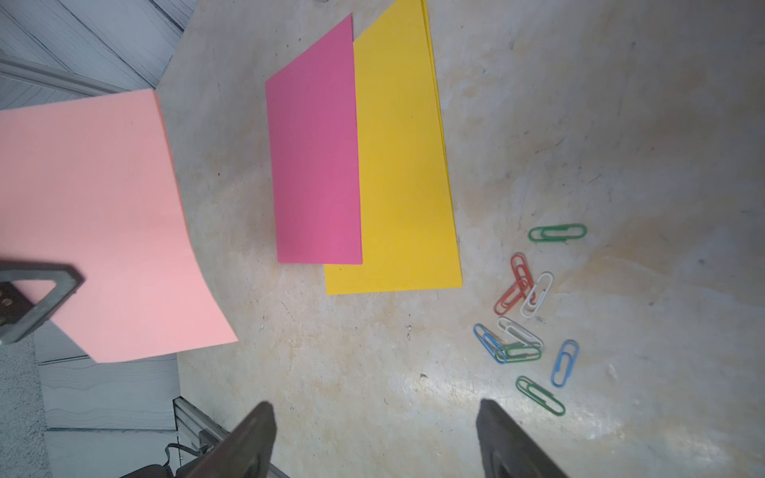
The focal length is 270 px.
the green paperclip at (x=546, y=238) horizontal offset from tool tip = right 3.8 in
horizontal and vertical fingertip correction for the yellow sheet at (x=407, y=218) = right 0.9 in, up 0.6 in
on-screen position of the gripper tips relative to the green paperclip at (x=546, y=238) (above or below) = below
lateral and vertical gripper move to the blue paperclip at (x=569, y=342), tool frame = right 4.3 in, down 0.9 in
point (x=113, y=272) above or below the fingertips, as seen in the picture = above
